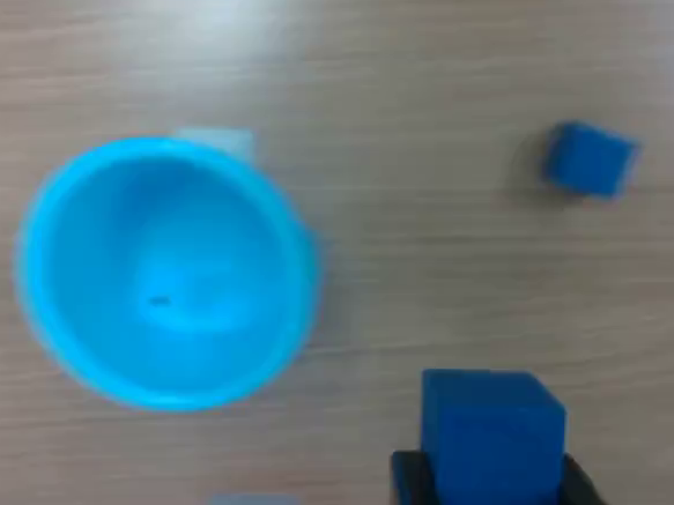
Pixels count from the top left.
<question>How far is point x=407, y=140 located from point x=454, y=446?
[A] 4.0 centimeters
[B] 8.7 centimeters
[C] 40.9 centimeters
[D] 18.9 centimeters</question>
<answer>D</answer>
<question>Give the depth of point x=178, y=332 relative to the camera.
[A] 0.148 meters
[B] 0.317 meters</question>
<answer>B</answer>
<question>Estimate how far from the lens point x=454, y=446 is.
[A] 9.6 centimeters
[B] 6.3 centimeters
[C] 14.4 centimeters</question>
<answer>C</answer>
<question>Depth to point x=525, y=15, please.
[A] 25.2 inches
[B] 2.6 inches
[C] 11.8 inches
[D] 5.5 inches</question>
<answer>C</answer>
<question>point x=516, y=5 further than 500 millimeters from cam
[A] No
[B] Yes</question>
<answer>A</answer>
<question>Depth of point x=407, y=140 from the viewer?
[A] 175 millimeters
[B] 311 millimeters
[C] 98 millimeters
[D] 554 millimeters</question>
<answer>B</answer>
